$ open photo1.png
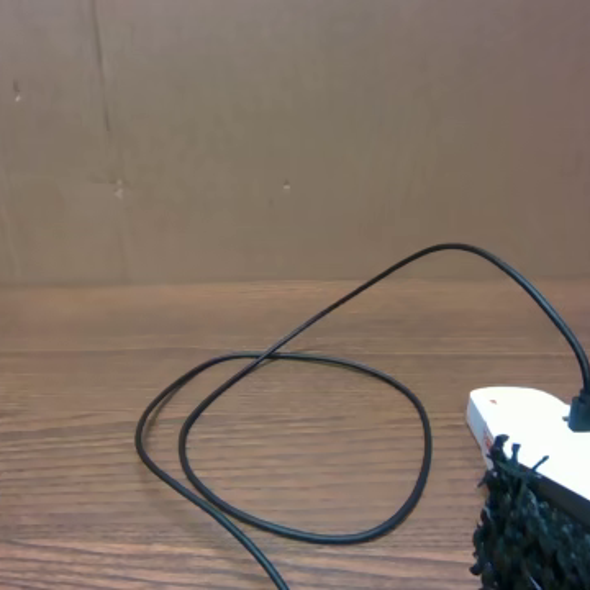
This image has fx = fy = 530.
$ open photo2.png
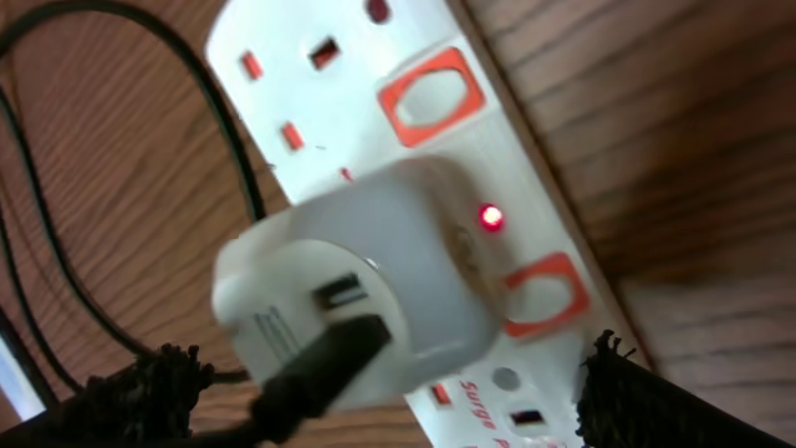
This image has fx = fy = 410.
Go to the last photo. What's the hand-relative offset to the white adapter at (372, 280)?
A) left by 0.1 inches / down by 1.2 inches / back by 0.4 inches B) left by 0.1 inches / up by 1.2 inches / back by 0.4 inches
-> B)
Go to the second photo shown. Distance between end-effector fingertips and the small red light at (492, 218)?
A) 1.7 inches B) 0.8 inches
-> A)
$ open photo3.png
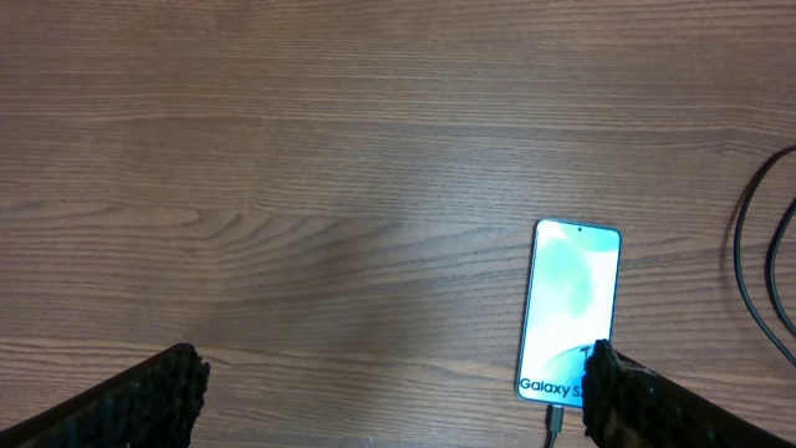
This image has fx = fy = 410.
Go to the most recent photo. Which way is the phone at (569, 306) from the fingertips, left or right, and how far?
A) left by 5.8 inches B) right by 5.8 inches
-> B)
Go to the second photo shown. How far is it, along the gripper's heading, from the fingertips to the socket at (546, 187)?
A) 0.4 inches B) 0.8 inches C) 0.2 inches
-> B)
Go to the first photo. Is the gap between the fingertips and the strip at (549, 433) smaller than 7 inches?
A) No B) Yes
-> A)
